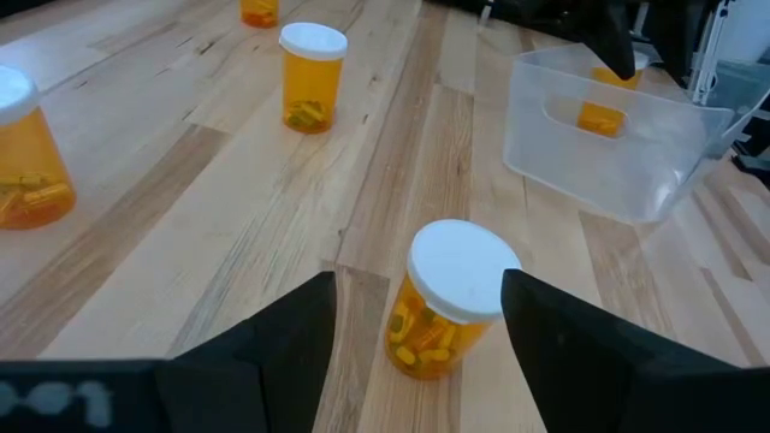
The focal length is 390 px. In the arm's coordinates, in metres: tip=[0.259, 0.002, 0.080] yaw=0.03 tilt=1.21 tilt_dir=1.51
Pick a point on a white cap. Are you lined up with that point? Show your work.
White cap: at (461, 257)
Going straight down, the gripper lands at: (362, 419)
Error right in the image ≈ 0.024 m
Error up in the image ≈ 0.037 m
Image right, in the arm's axes = (cos(yaw), sin(yaw)) = (cos(0.03), sin(0.03)) = (1.000, 0.030)
Image up, in the arm's axes = (-sin(yaw), cos(yaw)) = (-0.030, 1.000)
Move = error right · image right + error up · image up = 0.024 · (1.000, 0.030) + 0.037 · (-0.030, 1.000) = (0.023, 0.038) m
Goal = tip + move = (0.259, 0.002) + (0.023, 0.038) = (0.282, 0.040) m
Length of the move = √(0.023² + 0.038²) = 0.044 m
Lined up (within 0.02 m)? 0.044 ≥ 0.02, so no
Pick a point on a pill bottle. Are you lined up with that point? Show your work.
Pill bottle: at (448, 307)
Going straight down, the gripper lands at: (362, 419)
Error right in the image ≈ 0.018 m
Error up in the image ≈ 0.015 m
Image right, in the arm's axes = (cos(yaw), sin(yaw)) = (cos(0.03), sin(0.03)) = (1.000, 0.030)
Image up, in the arm's axes = (-sin(yaw), cos(yaw)) = (-0.030, 1.000)
Move = error right · image right + error up · image up = 0.018 · (1.000, 0.030) + 0.015 · (-0.030, 1.000) = (0.018, 0.016) m
Goal = tip + move = (0.259, 0.002) + (0.018, 0.016) = (0.277, 0.018) m
Length of the move = √(0.018² + 0.016²) = 0.024 m
Lined up (within 0.02 m)? 0.024 ≥ 0.02, so no
